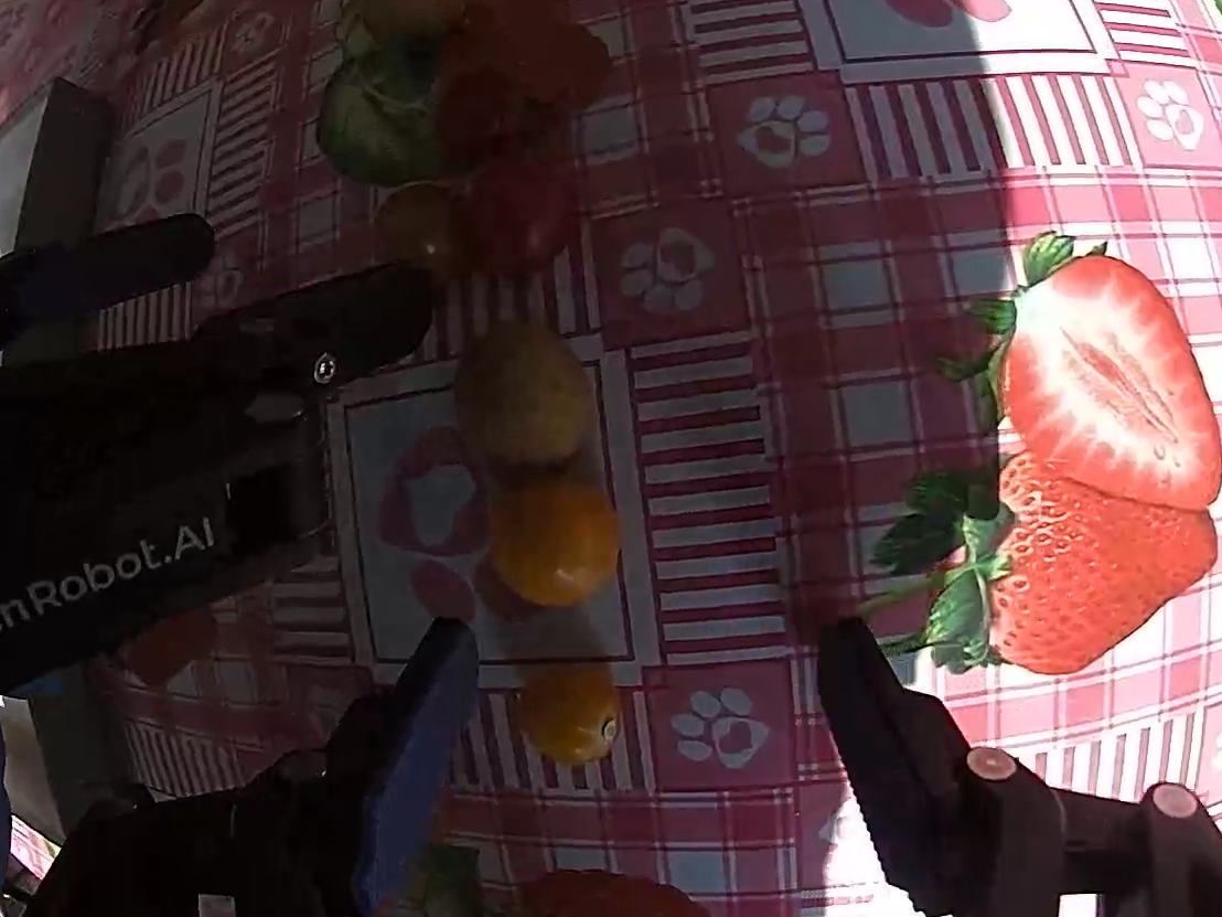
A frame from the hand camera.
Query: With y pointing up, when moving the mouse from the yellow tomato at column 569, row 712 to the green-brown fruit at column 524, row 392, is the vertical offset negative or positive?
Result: positive
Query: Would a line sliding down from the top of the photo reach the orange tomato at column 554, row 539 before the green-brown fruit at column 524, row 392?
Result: no
